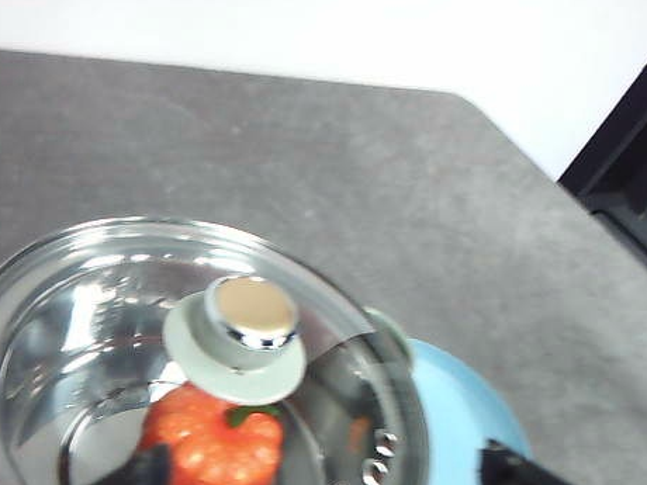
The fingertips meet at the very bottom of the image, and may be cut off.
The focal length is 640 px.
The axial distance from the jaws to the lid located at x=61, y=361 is 22.0 centimetres.
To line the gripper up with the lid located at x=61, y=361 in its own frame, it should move 15.1 centimetres left and 7.1 centimetres down.
